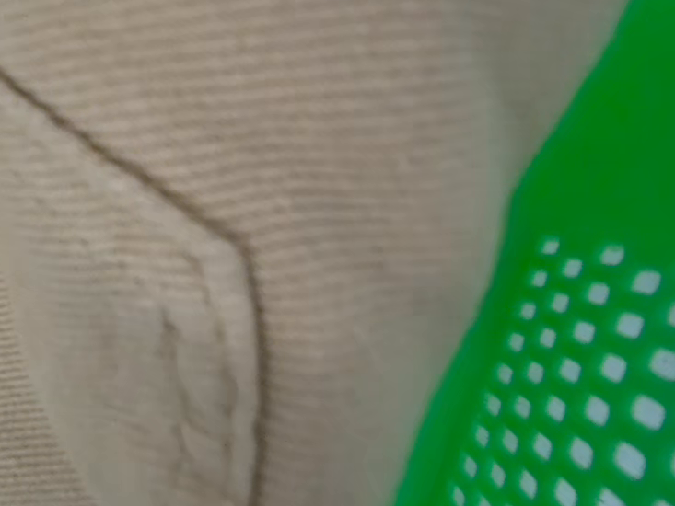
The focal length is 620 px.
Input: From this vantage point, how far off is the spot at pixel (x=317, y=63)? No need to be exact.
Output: 6 centimeters
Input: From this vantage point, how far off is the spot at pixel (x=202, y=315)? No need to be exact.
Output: 7 centimeters
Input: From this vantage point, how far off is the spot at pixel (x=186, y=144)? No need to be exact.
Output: 6 centimeters
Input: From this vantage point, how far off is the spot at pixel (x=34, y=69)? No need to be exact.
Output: 6 centimeters
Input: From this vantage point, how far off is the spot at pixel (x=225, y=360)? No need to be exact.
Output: 7 centimeters
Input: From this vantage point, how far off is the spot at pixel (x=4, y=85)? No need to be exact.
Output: 7 centimeters
